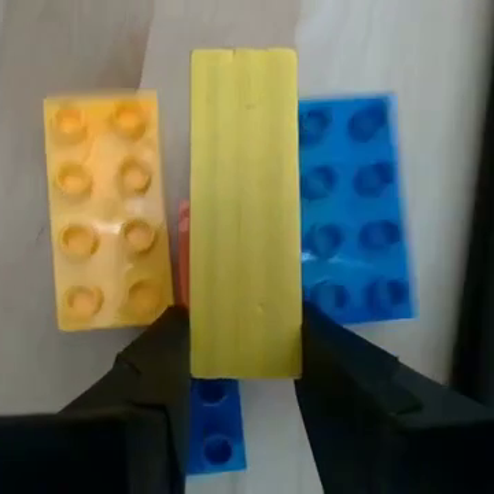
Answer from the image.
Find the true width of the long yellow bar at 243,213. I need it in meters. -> 0.023 m or so.
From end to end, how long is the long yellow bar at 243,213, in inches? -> About 2.8 in.
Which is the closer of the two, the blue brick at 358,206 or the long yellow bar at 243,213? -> Should be the long yellow bar.
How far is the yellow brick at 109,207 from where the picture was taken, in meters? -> Looks like 0.118 m.
